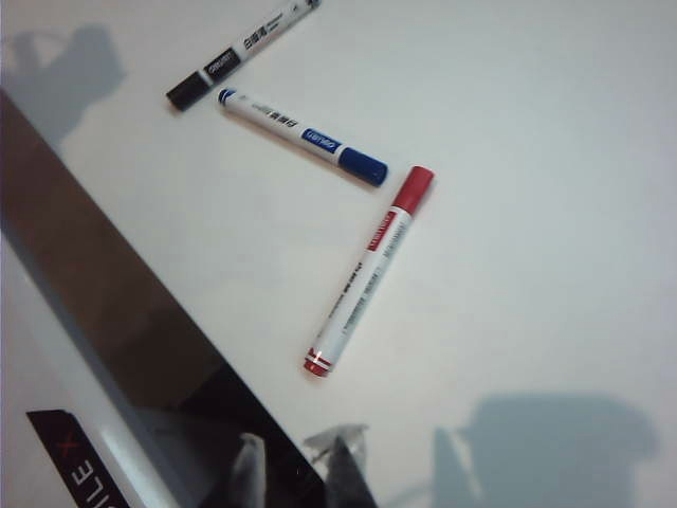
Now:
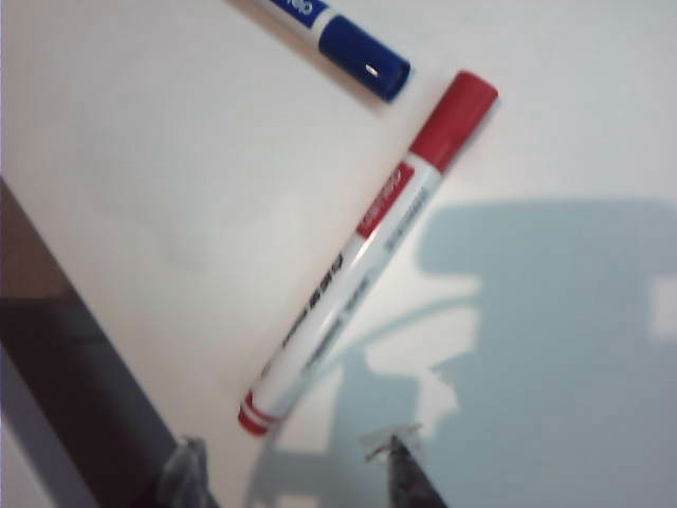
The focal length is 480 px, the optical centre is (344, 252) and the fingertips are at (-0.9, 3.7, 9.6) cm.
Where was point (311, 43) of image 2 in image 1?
[332, 161]
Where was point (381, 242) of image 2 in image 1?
[381, 253]
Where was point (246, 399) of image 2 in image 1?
[309, 353]
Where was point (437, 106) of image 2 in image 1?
[404, 183]
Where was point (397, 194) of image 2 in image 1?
[388, 227]
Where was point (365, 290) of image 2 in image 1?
[376, 280]
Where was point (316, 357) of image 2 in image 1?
[350, 322]
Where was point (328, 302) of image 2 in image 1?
[355, 288]
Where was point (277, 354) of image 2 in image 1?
[326, 322]
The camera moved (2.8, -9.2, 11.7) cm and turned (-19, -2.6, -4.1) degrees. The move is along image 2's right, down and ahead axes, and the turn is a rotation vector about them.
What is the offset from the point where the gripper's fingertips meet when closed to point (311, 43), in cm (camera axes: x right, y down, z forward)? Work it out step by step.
Same point in image 1: (332, 161)
Lens distortion: small
Without the rotation = (332, 161) rotated by (19, 2.6, 4.1) degrees = (367, -22)
Parallax in y = -22 - 43 = -65 px
Pixels from centre = -22 - 252 = -274 px
Depth = (focal length * move down - pixels from centre * move ahead) / parallax = (480 * (-9.2) - (-274) * 11.7) / (-65) = (-4416 - (-3205.8)) / (-65) = -1210.2 / (-65) = 18.6 cm
Right of the camera = (x - centre x) * depth / focal length = (311 - 344) * 18.6 / 480 = -1.3 cm
Down from the camera = (y - centre y) * depth / focal length = (43 - 252) * 18.6 / 480 = -8.1 cm
Offset = (right, down, depth) - fingertips = (-1.3, -8.1, 18.6) - (-0.9, 3.7, 9.6) = (-0.4, -11.8, 9.0) cm
Between the fingers? no
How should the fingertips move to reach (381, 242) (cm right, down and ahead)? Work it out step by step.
Same point in image 1: (381, 253)
Lens distortion: small
Without the rotation = (381, 253) rotated by (19, 2.6, 4.1) degrees = (412, 91)
Parallax in y = 91 - 242 = -151 px
Pixels from centre = 91 - 252 = -161 px
Depth = (focal length * move down - pixels from centre * move ahead) / parallax = (480 * (-9.2) - (-161) * 11.7) / (-151) = (-4416 - (-1883.7)) / (-151) = -2532.3 / (-151) = 16.8 cm
Right of the camera = (x - centre x) * depth / focal length = (381 - 344) * 16.8 / 480 = 1.3 cm
Down from the camera = (y - centre y) * depth / focal length = (242 - 252) * 16.8 / 480 = -0.3 cm
Offset = (right, down, depth) - fingertips = (1.3, -0.3, 16.8) - (-0.9, 3.7, 9.6) = (2.2, -4.0, 7.2) cm
Between the fingers? no
